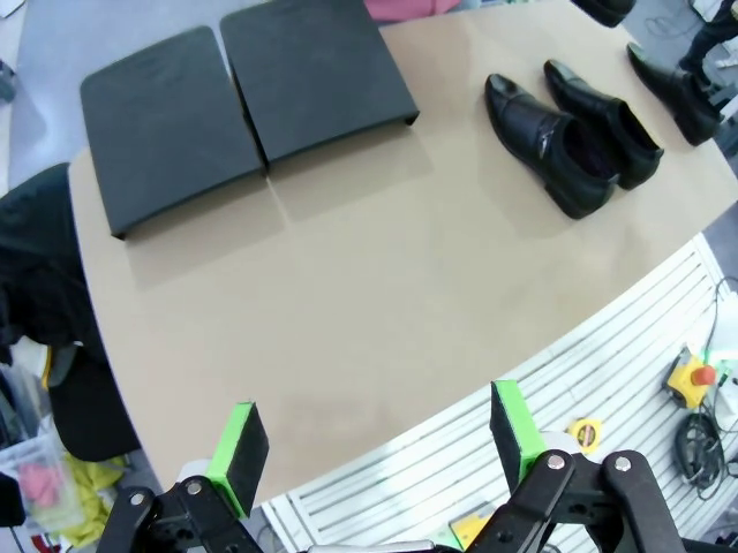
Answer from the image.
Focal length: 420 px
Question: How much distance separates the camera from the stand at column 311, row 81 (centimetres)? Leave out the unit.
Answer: 50.5

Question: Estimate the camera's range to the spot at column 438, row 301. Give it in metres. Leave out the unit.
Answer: 0.528

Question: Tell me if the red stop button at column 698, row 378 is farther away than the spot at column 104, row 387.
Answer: no

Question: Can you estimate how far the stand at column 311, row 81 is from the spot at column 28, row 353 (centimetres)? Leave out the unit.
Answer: 94.2

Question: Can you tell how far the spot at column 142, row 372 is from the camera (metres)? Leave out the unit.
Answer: 0.472

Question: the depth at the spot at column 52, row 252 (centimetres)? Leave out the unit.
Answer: 72.8

